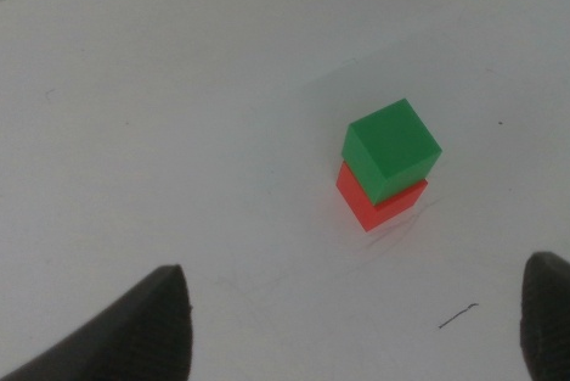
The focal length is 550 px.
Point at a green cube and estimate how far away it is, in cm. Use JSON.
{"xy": [393, 150], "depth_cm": 37.9}
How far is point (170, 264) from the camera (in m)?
0.44
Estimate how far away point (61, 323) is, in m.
0.41
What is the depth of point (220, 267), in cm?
44.4
